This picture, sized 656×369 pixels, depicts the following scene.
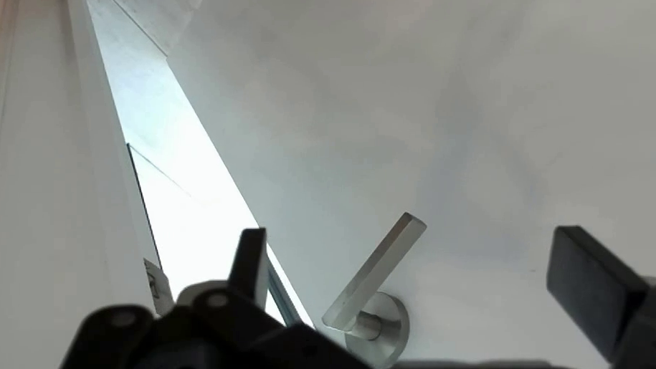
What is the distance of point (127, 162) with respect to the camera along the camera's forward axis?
47.2 centimetres

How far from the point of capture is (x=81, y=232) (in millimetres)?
302

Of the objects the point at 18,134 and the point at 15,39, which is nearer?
the point at 18,134

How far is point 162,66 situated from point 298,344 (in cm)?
126.2

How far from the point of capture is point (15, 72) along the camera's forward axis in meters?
0.421

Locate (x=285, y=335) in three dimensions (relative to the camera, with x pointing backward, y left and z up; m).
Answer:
(-0.095, 0.008, -0.028)

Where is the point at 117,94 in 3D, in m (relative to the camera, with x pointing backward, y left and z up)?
(-1.234, 0.501, 0.215)

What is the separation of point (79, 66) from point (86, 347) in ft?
1.821

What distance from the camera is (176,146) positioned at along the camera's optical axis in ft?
4.461

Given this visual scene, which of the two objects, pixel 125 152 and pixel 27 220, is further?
pixel 125 152

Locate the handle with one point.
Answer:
(374, 272)

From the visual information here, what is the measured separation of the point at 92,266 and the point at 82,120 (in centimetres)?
21.3

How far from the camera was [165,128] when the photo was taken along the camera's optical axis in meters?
1.324

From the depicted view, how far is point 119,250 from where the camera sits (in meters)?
0.320

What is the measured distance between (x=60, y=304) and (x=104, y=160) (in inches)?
8.11

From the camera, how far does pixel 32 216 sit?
276 mm

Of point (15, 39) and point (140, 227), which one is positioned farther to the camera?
point (15, 39)

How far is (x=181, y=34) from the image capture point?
1.232 m
